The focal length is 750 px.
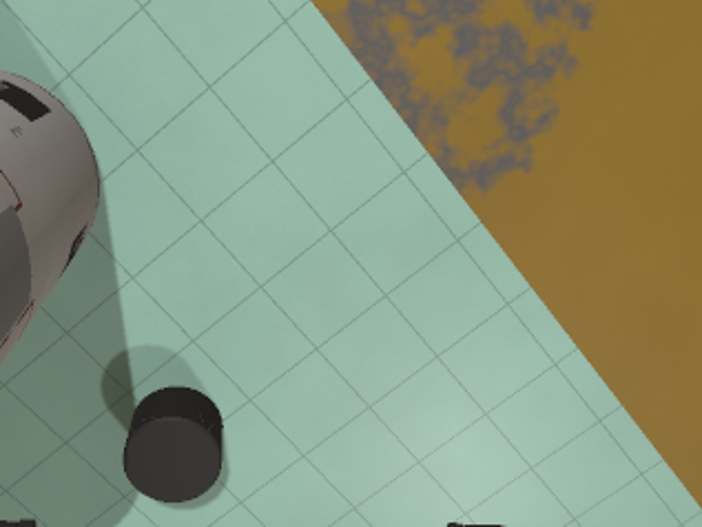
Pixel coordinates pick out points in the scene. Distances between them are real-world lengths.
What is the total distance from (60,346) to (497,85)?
16.1 cm

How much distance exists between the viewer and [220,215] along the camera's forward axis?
0.758 feet

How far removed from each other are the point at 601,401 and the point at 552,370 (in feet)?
0.07

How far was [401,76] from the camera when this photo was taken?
0.742ft

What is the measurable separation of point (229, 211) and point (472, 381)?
0.336 feet

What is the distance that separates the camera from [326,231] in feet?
0.78

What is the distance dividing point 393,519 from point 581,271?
0.11 m

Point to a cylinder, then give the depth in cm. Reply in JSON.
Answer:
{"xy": [173, 446], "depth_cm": 23.0}

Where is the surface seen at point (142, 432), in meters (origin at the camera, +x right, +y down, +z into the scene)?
(-0.064, 0.053, 0.227)

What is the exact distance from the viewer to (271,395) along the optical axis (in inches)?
9.97

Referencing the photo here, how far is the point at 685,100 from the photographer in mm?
242

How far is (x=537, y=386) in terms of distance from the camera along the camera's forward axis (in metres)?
0.27

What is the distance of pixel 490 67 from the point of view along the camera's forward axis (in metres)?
0.23

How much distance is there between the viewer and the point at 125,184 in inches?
8.80

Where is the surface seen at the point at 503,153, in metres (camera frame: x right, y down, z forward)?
(0.047, -0.034, 0.239)
